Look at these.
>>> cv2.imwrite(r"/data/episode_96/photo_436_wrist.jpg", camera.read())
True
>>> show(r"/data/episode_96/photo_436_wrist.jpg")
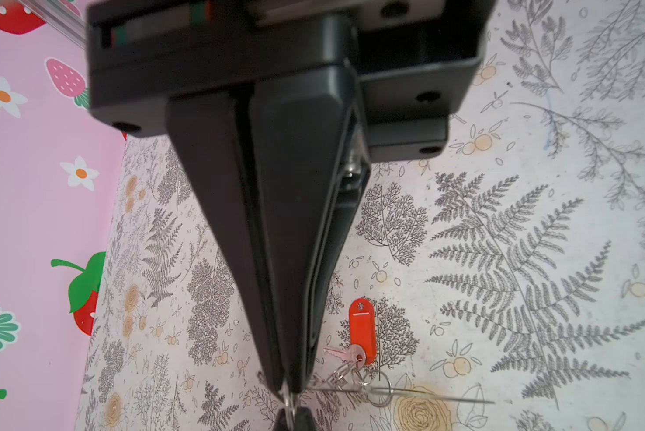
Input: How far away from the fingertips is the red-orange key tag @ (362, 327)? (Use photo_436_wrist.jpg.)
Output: Approximately 0.157 meters.
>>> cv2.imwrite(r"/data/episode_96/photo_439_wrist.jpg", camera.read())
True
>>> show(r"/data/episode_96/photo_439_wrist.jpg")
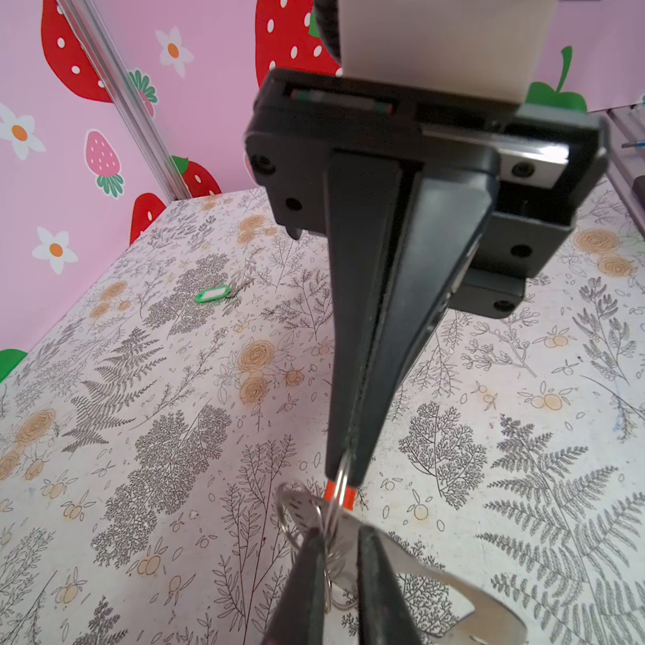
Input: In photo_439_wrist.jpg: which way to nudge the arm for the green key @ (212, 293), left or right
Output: Left, as far as I can tell.
